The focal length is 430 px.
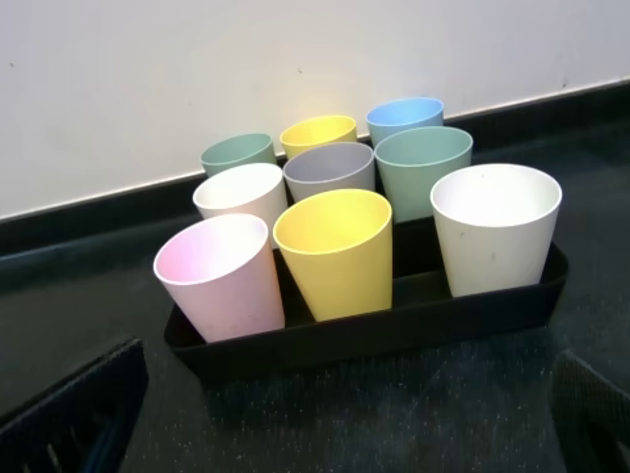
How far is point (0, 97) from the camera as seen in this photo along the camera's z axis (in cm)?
48.0

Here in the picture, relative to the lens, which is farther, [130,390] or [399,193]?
[399,193]

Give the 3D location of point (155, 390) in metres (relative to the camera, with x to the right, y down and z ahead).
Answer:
(-0.113, 0.110, 0.304)

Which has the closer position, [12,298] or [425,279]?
[425,279]

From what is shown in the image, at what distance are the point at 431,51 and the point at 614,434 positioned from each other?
468 millimetres

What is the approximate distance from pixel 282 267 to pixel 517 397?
0.18 metres

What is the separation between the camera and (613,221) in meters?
0.35

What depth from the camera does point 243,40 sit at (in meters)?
0.46

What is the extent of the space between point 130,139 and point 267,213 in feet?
0.89

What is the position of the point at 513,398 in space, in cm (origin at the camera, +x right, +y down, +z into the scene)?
(11.3, 9.2, 23.6)

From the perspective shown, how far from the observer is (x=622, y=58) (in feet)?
1.56

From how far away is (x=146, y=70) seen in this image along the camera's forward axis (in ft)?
1.55

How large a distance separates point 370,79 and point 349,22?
0.208 ft

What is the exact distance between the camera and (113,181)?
1.760 feet

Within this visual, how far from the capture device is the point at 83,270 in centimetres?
48.2

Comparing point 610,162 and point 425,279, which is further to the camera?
point 610,162

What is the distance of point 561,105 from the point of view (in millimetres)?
485

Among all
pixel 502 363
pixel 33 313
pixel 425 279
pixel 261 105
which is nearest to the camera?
pixel 502 363

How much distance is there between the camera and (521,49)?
0.47 metres

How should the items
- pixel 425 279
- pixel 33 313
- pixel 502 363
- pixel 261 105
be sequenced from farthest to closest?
pixel 261 105, pixel 33 313, pixel 425 279, pixel 502 363

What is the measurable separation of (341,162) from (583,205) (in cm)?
22.1

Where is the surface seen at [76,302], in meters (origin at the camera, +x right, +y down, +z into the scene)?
(-0.237, 0.066, 0.427)

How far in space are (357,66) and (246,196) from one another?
219mm
